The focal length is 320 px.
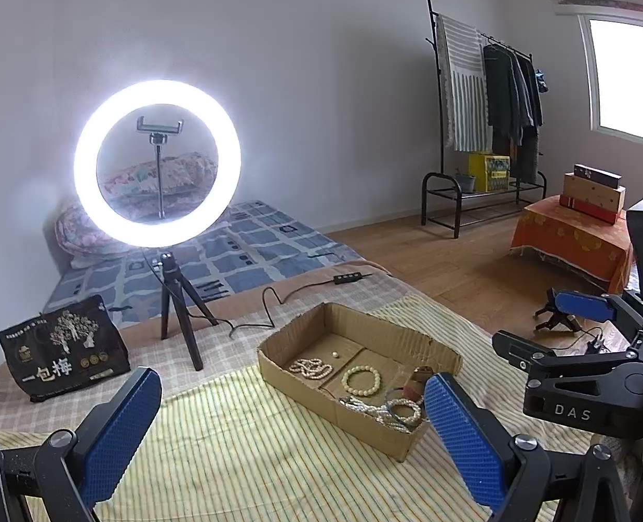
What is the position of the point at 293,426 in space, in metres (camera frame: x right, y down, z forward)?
(-0.033, 0.217, 0.379)

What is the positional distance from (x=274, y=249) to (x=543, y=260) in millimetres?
1450

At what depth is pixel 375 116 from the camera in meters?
1.960

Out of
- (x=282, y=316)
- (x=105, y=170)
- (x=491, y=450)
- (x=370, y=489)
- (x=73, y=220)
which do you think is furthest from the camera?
(x=105, y=170)

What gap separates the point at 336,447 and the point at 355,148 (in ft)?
6.229

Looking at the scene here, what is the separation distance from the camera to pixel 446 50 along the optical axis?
5.261ft

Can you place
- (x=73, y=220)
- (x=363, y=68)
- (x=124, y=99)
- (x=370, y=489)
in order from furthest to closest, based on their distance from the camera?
(x=363, y=68) → (x=73, y=220) → (x=124, y=99) → (x=370, y=489)

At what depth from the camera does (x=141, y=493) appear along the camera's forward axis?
0.264m

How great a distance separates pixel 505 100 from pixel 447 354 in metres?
2.212

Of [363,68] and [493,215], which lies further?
[493,215]

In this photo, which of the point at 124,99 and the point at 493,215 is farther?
the point at 493,215

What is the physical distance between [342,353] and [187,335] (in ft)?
0.869

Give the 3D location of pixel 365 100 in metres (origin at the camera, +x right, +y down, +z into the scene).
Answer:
(0.305, -1.038, 1.885)

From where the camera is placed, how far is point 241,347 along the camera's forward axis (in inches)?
21.44

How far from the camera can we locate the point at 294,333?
0.506 meters

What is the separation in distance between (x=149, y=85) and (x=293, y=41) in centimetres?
156.3

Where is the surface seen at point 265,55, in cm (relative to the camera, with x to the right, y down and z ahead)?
(-27.8, -115.3, 149.8)

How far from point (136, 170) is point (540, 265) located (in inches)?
79.55

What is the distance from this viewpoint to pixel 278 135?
5.624 ft

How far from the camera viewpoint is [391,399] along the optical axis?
40.7cm

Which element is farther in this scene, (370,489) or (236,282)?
(236,282)

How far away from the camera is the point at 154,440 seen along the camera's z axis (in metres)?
0.343

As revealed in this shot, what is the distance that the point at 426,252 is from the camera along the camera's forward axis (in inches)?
68.20
